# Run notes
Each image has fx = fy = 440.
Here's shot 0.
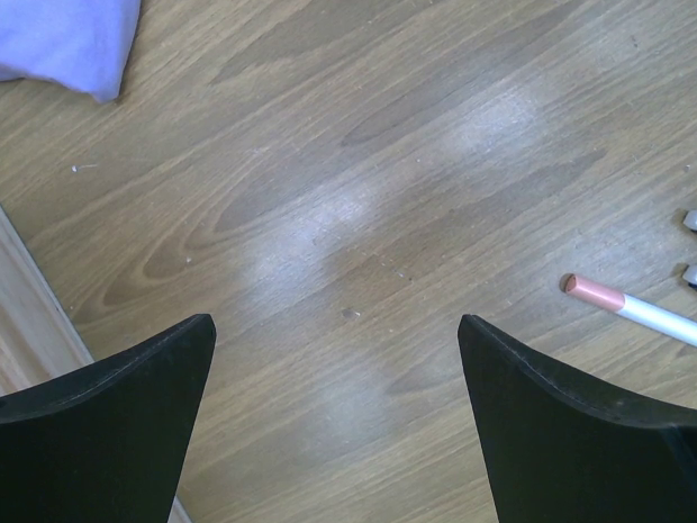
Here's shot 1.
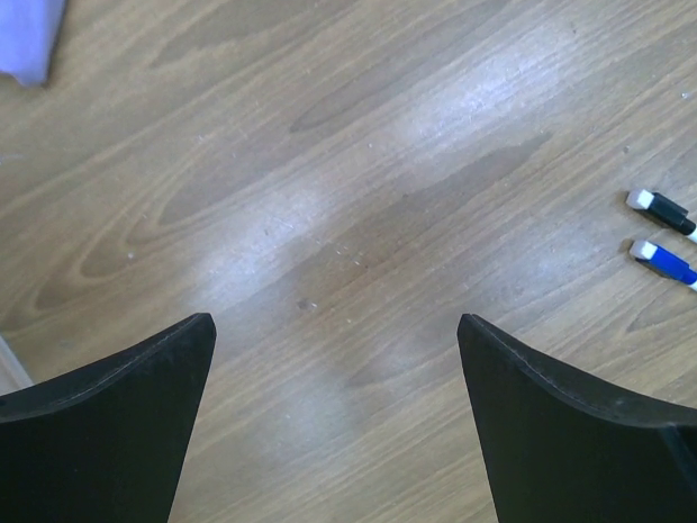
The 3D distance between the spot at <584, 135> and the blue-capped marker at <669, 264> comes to 9.0cm.
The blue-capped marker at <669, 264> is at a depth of 25.1cm.
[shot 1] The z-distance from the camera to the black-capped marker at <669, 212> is 24.9cm.
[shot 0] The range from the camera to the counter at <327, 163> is 26.7cm.
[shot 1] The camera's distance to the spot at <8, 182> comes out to 26.0cm.
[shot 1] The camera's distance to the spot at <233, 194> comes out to 26.1cm.
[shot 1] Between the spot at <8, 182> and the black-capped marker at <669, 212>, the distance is 38.5cm.
